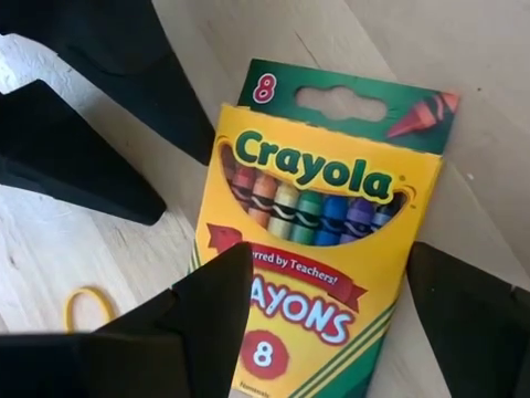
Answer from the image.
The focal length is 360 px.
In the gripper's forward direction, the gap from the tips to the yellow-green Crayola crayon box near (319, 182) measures 0.8 cm.
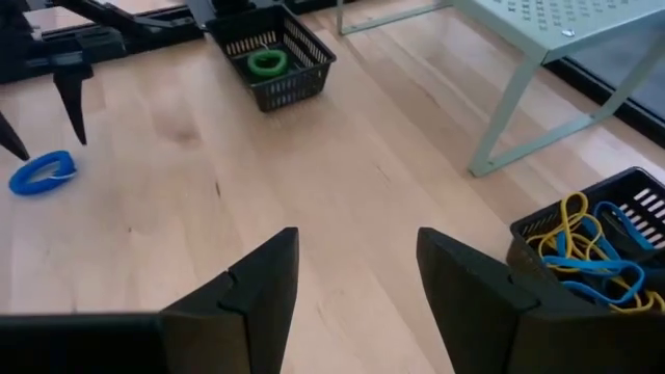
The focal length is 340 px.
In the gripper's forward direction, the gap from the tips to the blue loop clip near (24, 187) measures 21.8 cm.
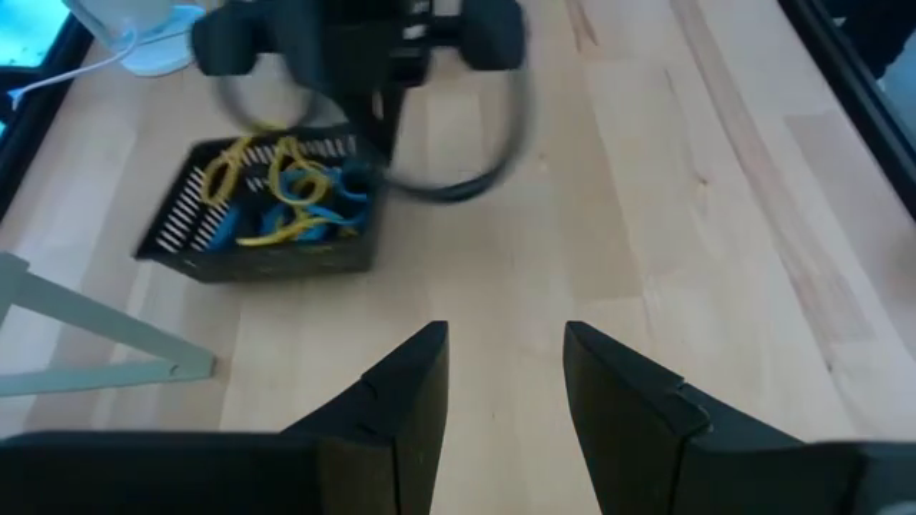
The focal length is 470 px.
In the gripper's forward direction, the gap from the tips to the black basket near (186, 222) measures 22.5 cm.
